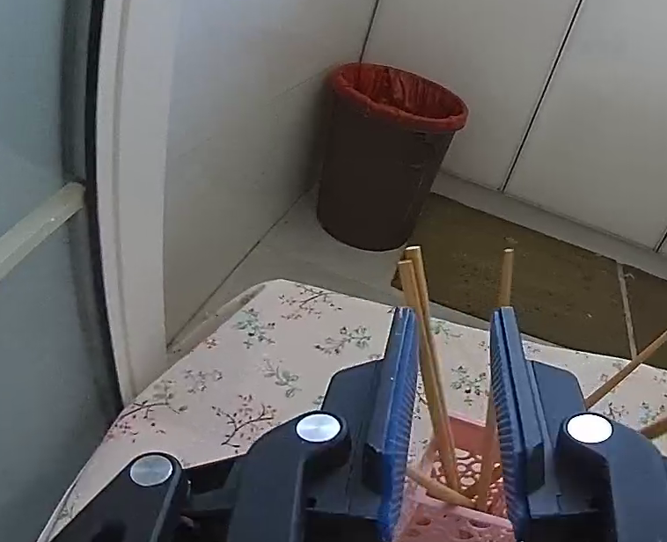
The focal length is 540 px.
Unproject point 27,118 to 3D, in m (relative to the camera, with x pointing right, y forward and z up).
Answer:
(-0.162, 0.241, 0.069)

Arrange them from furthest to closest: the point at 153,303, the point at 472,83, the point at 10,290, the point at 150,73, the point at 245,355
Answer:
the point at 472,83
the point at 245,355
the point at 153,303
the point at 150,73
the point at 10,290

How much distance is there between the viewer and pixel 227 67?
2.052 feet

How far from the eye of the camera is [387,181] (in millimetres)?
965

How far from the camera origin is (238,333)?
19.16 inches

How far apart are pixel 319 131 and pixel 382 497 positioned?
1.066m

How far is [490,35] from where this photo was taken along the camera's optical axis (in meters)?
0.995

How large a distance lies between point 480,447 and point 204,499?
298 millimetres

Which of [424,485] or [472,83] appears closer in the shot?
[424,485]

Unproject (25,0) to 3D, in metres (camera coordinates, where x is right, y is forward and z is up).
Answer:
(-0.151, 0.201, 0.114)

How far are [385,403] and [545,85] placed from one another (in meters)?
1.089

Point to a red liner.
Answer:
(399, 92)

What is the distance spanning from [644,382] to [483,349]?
0.186 metres

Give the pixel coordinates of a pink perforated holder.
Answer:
(451,533)

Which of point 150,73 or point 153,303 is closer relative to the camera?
point 150,73

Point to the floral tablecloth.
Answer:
(247, 392)

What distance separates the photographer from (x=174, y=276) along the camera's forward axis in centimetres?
73.5

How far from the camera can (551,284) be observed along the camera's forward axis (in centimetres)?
109.0

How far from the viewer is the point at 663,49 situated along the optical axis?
2.849 feet

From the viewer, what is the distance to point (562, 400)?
0.087 m
